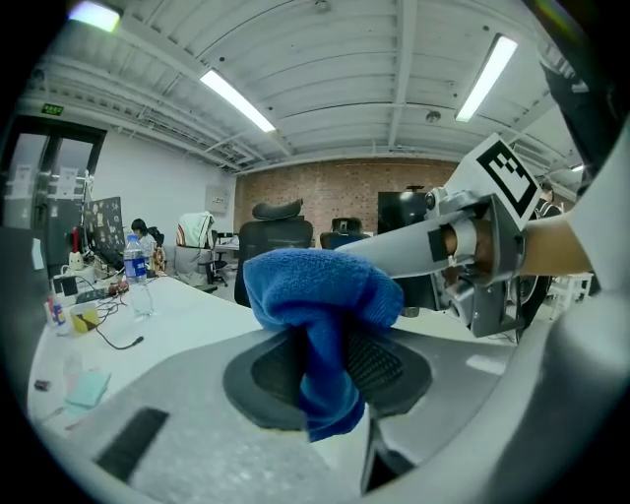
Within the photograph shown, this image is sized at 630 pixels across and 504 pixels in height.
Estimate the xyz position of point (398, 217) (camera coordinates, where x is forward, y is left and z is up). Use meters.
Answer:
(2.047, -1.173, 0.473)

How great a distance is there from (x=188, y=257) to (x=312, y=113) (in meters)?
2.437

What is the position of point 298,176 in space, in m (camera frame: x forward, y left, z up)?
(2.833, 0.415, 1.462)

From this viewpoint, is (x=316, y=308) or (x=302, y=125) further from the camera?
(x=302, y=125)

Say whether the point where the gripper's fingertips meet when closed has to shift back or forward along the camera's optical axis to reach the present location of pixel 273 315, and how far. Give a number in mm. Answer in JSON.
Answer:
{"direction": "back", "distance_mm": 31}

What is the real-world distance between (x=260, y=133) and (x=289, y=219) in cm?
244.4

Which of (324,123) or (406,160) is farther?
(406,160)

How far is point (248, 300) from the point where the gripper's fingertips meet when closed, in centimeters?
86.9

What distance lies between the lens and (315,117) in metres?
1.870

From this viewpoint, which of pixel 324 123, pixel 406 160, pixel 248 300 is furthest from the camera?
pixel 406 160

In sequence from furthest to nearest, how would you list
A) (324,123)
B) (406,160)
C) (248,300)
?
(406,160), (324,123), (248,300)

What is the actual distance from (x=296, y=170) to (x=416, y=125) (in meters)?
2.340

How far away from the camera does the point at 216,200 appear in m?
2.850

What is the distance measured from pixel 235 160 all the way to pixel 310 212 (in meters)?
2.141

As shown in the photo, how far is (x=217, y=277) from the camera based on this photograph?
100.21 inches

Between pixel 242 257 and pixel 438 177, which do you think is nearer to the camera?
pixel 242 257

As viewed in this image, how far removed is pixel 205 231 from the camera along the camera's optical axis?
1343mm

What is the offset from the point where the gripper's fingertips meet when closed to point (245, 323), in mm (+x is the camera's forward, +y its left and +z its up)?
(232, 199, -141)

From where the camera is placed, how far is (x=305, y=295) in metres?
0.075

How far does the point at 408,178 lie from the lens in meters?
2.290

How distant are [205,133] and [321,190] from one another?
2.281m

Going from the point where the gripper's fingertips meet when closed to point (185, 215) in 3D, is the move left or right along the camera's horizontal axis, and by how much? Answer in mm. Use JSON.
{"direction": "left", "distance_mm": 1480}

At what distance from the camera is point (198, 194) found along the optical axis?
247.9 centimetres

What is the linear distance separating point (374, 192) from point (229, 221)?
10.657 feet

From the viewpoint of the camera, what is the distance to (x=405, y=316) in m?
1.649

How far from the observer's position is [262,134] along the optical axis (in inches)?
86.46

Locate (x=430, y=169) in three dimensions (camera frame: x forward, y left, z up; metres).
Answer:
(2.148, -2.018, 1.436)
